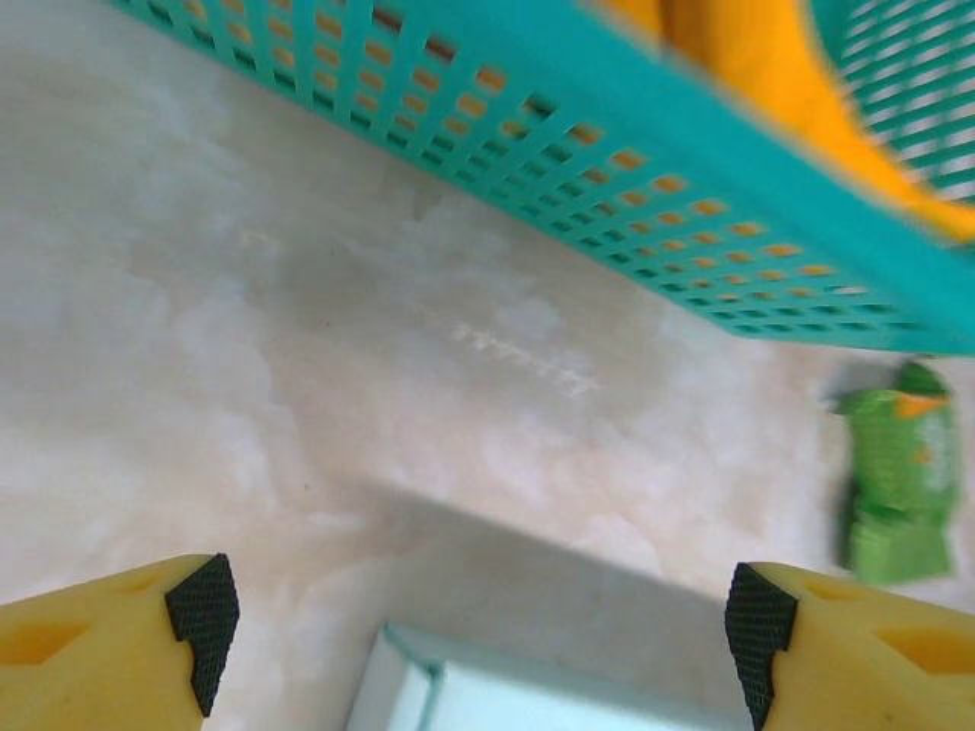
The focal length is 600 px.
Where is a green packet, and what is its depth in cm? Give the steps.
Location: (902, 425)
Edges: (853, 475), (959, 471)
Apparent size = √((959 − 853)² + (475 − 471)²) = 106 px
Actual size ≈ 3.9 cm
Depth = focal length × actual size / apparent size = 600 × 3.9 / 106 = 22.1 cm
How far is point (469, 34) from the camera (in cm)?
9.9
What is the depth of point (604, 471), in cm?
19.4
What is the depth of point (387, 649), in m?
0.148
